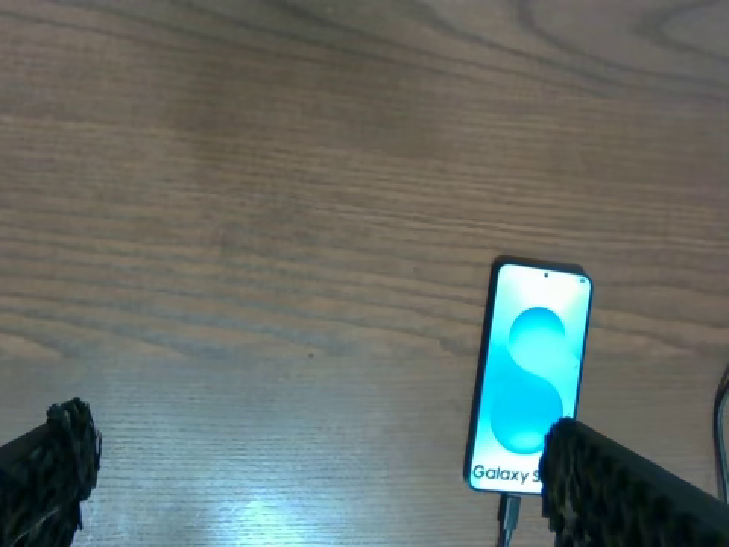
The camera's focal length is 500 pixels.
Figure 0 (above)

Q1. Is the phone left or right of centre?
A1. right

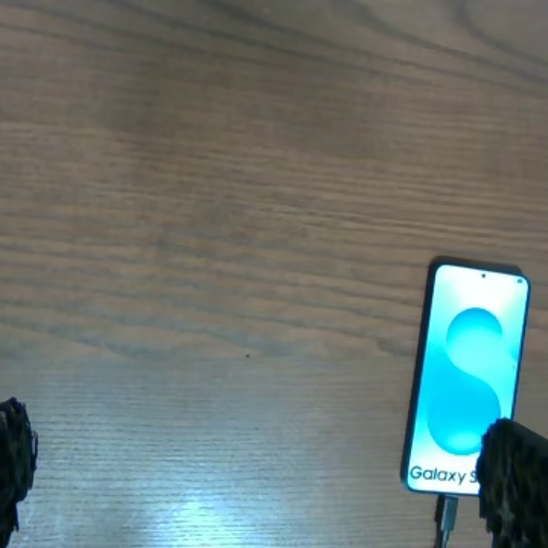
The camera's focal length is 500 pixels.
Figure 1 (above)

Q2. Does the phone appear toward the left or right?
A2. right

